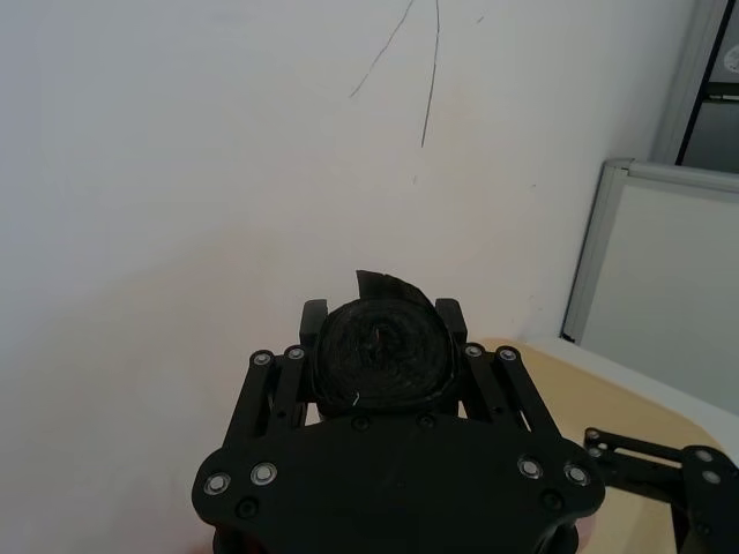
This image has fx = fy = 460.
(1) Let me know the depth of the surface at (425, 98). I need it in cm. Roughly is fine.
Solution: About 30 centimeters.
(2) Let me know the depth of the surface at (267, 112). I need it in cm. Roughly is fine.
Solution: About 22 centimeters.
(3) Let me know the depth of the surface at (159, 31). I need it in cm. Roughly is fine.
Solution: About 17 centimeters.
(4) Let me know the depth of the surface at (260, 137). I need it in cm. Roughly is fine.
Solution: About 22 centimeters.
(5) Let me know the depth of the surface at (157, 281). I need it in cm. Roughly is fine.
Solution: About 21 centimeters.
